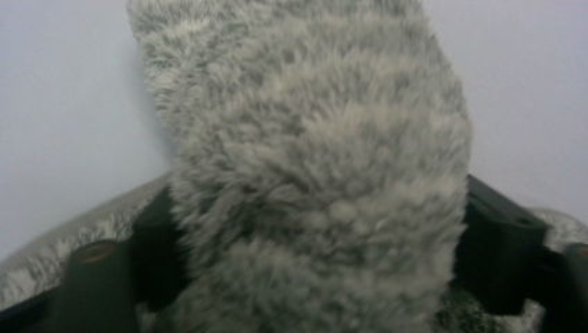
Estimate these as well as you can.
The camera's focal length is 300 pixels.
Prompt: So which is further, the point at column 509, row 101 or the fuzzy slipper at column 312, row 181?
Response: point at column 509, row 101

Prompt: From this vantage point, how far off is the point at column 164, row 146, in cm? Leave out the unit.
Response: 11.8

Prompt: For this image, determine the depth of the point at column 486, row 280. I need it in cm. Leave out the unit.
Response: 7.0

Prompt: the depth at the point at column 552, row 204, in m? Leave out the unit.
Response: 0.121

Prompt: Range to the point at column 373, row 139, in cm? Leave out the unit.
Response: 7.1

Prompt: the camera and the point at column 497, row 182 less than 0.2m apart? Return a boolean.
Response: true

